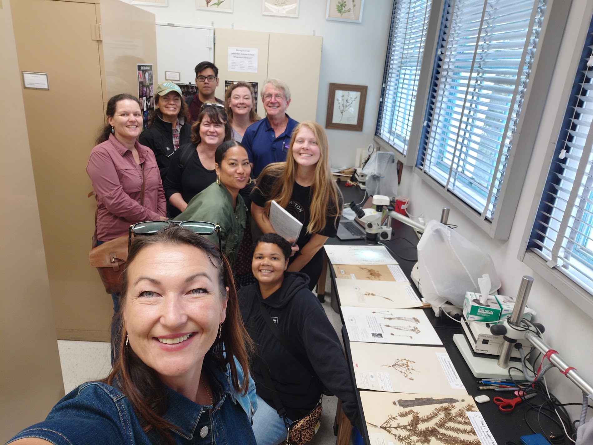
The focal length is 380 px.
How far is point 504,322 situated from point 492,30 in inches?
65.6

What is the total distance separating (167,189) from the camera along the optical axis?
2656 millimetres

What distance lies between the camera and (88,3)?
223 cm

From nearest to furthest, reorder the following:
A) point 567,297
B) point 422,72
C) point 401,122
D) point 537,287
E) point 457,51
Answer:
point 567,297
point 537,287
point 457,51
point 422,72
point 401,122

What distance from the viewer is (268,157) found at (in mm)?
2818

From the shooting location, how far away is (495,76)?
2.16 metres

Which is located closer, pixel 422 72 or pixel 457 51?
pixel 457 51

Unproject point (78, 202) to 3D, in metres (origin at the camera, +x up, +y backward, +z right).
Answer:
(0.13, -2.58, -1.46)

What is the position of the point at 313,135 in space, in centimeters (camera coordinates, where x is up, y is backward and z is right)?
(49, -218, 9)

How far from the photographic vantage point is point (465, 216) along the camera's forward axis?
2.41 meters

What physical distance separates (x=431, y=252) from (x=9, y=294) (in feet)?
5.99

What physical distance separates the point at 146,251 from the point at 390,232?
230 centimetres

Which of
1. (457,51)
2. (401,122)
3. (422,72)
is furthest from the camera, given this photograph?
(401,122)

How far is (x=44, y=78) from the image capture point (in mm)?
2328

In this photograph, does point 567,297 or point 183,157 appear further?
point 183,157

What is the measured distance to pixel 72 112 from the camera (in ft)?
7.86

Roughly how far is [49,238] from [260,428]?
77.1 inches

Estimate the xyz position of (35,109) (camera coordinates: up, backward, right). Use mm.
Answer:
(698, -2373, -1607)

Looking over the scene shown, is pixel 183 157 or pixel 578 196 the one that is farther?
pixel 183 157

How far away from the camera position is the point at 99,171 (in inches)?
86.0

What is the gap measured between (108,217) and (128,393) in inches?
71.2

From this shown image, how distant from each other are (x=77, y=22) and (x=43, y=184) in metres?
1.03

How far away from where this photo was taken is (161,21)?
172 inches
